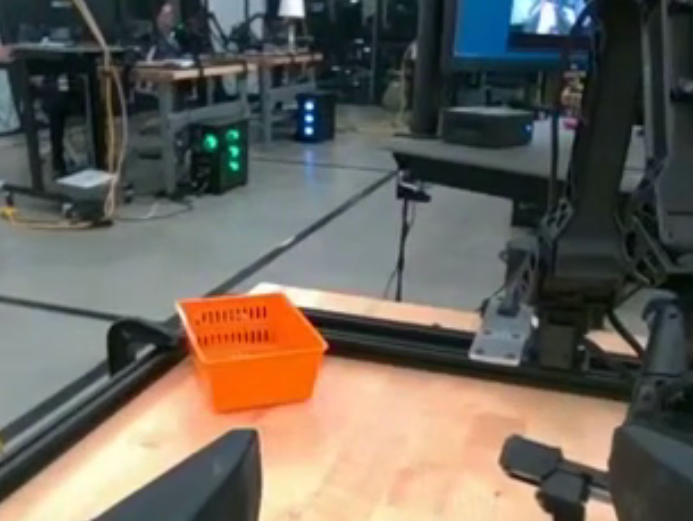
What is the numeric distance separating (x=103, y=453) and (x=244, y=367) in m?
0.136

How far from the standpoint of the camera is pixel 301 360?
0.659 m

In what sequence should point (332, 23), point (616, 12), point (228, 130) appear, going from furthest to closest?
1. point (332, 23)
2. point (228, 130)
3. point (616, 12)

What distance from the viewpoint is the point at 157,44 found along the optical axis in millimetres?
4667

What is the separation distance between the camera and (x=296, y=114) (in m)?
5.551

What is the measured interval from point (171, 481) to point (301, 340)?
2.068 ft

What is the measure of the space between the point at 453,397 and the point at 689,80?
357mm

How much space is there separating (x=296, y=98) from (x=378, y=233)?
5.359 ft

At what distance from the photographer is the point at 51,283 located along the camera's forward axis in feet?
11.157

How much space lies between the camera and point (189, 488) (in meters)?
0.082

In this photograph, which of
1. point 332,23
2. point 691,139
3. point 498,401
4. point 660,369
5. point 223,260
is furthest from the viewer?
point 332,23

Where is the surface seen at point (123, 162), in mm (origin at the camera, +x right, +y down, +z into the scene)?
(-1431, -620, 4845)

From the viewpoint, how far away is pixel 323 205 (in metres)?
4.828

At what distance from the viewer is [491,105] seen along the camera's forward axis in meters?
1.296

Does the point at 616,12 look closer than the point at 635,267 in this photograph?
No

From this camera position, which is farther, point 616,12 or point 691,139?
point 616,12

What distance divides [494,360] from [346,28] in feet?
16.544

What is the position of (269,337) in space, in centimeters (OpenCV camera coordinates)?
(-8.1, 8.3, 78.0)

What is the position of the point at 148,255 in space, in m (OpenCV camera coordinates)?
(-1.009, -0.017, 3.808)

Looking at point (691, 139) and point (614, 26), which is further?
point (614, 26)

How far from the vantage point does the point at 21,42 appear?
4.110 metres

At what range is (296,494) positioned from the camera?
54.0cm

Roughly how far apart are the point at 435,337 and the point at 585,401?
174mm
